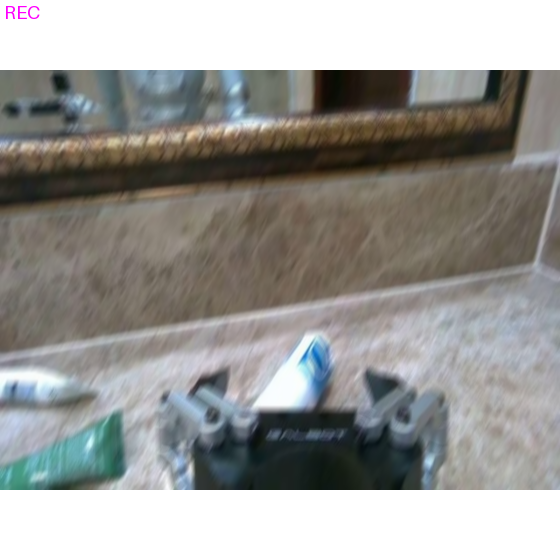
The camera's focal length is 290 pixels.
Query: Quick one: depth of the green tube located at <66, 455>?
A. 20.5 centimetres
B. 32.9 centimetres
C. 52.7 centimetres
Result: A
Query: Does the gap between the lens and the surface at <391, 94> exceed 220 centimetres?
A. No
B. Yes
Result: A
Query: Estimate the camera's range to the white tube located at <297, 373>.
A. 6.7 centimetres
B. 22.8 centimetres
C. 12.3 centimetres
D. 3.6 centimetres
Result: B
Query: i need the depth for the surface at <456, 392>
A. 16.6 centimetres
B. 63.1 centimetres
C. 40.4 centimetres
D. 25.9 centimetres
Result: D
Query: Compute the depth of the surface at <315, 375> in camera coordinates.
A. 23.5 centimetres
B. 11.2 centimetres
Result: A
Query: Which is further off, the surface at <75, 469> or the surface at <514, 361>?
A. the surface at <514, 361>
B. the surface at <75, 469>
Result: A
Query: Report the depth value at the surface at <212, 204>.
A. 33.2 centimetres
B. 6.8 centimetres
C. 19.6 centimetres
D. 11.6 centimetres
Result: A
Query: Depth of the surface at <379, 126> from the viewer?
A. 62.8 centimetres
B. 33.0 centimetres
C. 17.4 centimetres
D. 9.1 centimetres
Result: B
